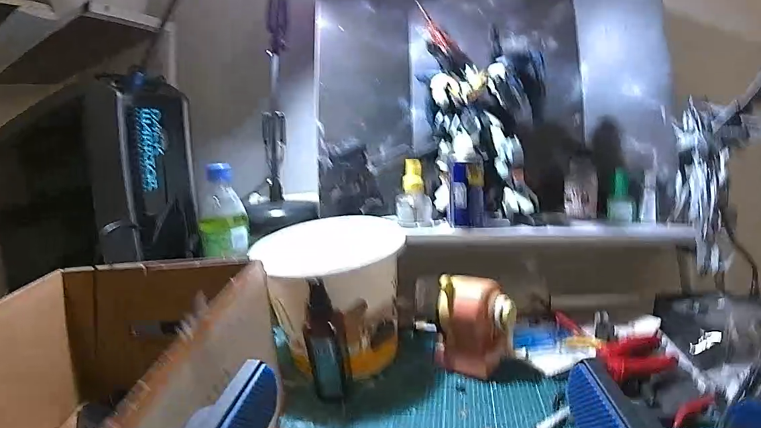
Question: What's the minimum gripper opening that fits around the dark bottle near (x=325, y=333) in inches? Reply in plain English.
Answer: To grasp the dark bottle near (x=325, y=333), the gripper must open about 1.5in.

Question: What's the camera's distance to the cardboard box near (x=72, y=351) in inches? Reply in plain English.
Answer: The cardboard box near (x=72, y=351) appears at a camera distance of 13.5in.

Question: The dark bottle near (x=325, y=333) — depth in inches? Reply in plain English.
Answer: The dark bottle near (x=325, y=333) is at a depth of 14.7in.

